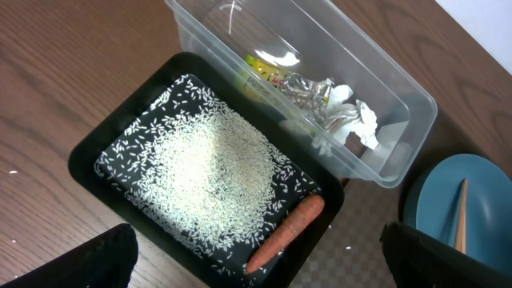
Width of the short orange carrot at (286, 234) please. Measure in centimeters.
2.4 centimeters
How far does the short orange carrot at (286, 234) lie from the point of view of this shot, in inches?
12.4 inches
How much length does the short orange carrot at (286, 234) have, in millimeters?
127 millimeters
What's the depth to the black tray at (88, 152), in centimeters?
28.0 centimeters
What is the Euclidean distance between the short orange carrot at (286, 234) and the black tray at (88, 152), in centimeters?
24.4 centimeters
